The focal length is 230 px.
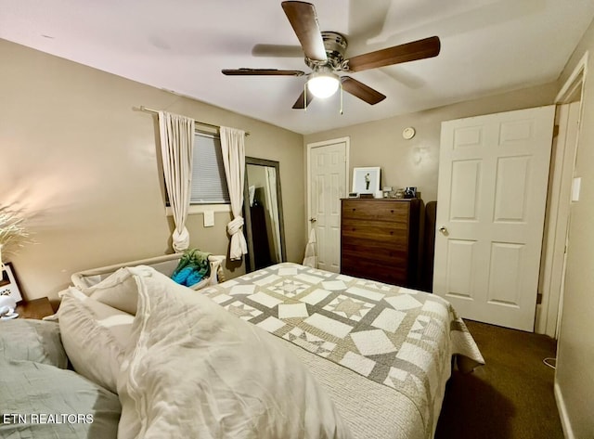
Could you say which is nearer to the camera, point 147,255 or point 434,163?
point 147,255

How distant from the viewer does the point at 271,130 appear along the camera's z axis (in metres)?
3.35

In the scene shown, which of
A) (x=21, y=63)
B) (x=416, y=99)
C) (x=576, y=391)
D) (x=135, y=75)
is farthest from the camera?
(x=416, y=99)

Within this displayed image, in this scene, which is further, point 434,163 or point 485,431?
point 434,163

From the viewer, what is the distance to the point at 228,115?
2.81 m

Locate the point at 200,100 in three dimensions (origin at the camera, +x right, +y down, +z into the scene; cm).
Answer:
(-104, -129, 251)

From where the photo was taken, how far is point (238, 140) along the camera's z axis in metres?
2.83

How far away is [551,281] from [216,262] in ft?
10.3

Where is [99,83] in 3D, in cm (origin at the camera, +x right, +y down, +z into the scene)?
(-162, -111, 190)

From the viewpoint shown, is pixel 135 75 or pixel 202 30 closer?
pixel 202 30

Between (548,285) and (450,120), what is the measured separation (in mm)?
1895

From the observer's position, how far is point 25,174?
1.62 meters

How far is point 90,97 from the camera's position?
1868mm

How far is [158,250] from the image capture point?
2307 mm

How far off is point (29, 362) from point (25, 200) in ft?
5.42

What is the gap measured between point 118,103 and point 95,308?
191 cm

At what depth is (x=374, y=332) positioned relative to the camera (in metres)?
1.20

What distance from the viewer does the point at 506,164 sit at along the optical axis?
2.21 metres

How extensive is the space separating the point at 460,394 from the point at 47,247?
312 cm

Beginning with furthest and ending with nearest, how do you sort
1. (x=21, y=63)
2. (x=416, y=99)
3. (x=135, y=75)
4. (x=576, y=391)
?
1. (x=416, y=99)
2. (x=135, y=75)
3. (x=21, y=63)
4. (x=576, y=391)

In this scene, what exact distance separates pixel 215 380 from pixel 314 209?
3.47 m

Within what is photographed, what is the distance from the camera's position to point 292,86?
2.18m

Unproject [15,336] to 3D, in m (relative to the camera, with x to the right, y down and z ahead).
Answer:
(-0.87, 0.36, 0.72)
